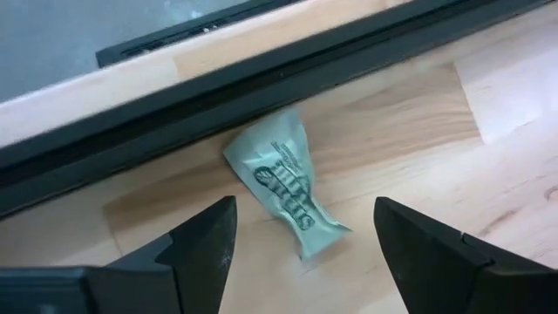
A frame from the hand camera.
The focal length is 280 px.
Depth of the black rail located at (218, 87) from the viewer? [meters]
About 0.11 m

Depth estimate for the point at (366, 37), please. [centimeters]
About 12 cm

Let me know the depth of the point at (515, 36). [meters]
About 0.15 m

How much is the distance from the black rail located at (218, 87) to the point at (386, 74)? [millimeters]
About 84 mm

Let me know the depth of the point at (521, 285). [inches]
About 2 in

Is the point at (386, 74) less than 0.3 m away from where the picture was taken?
Yes

